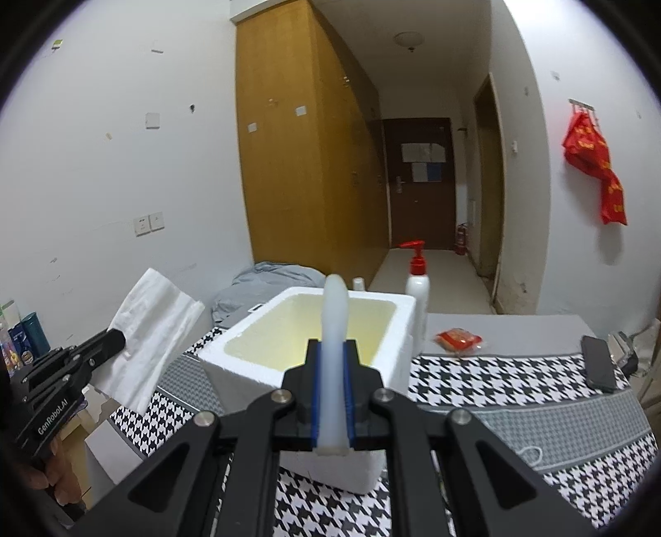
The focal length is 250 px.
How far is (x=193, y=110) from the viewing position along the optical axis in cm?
103.2

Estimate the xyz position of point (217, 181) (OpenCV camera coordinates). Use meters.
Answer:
(-0.683, -0.598, 1.335)

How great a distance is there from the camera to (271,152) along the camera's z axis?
140.1 centimetres

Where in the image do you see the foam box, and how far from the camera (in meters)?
(240, 372), 0.183 meters

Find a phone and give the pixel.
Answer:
(599, 368)

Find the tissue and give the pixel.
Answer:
[153,331]

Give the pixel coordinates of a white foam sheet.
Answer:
(336,314)

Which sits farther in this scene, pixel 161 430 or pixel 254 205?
pixel 254 205

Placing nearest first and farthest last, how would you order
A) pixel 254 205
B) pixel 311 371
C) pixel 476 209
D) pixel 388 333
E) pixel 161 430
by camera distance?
1. pixel 311 371
2. pixel 388 333
3. pixel 161 430
4. pixel 254 205
5. pixel 476 209

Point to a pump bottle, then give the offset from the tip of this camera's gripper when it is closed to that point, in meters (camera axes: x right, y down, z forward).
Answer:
[417,285], offset (0.133, -0.030, 0.248)

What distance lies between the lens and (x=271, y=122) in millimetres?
1320

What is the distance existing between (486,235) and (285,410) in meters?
2.89

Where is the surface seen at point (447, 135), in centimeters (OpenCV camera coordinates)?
(169.0, -212.0, 295.1)

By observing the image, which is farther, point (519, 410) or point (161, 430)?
point (161, 430)

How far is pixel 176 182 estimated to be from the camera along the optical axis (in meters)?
1.06

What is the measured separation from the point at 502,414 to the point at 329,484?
24.8 cm

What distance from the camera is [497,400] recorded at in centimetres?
28.3

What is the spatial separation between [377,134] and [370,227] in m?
1.43

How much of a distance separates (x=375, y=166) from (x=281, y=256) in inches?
72.71

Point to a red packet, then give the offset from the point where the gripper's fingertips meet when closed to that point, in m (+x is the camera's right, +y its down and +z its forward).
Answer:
[459, 341], offset (0.227, 0.071, 0.273)

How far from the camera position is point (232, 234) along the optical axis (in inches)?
59.80

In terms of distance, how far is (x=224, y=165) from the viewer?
136.7cm

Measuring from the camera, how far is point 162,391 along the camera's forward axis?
35.8 cm
